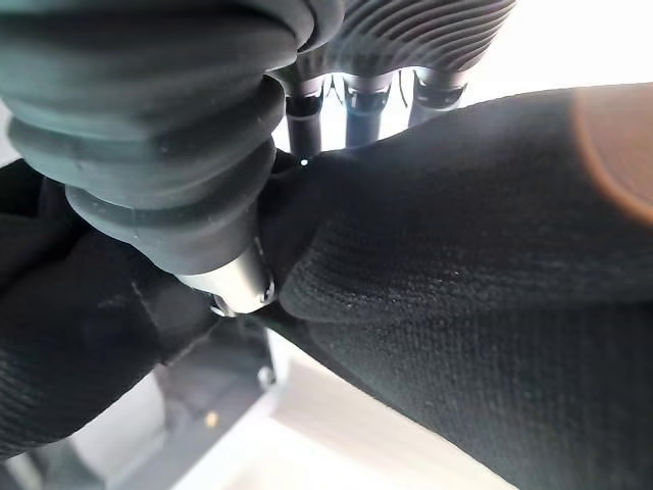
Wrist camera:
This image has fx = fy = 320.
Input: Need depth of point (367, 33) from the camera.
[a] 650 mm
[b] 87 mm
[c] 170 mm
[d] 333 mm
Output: b
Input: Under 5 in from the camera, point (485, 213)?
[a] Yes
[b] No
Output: a
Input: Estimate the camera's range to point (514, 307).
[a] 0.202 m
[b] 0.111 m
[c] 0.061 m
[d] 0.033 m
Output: c
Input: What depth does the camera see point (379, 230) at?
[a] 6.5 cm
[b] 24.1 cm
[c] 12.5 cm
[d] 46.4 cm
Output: a
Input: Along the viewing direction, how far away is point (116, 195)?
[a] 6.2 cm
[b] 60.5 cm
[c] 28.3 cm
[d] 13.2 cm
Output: a
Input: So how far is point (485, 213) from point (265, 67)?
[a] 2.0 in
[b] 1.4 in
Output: a
